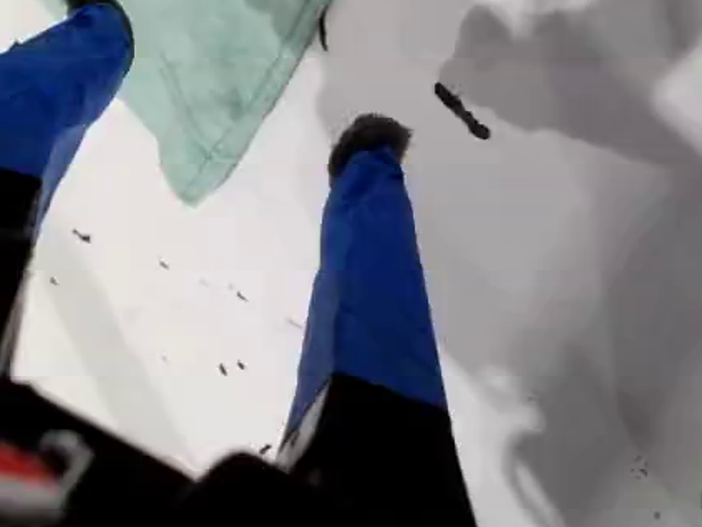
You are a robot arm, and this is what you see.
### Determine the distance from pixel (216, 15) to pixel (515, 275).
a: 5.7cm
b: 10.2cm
b

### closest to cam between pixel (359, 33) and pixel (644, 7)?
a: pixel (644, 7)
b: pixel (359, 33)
a

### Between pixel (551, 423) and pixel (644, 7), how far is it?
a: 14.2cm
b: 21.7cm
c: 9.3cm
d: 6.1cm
c

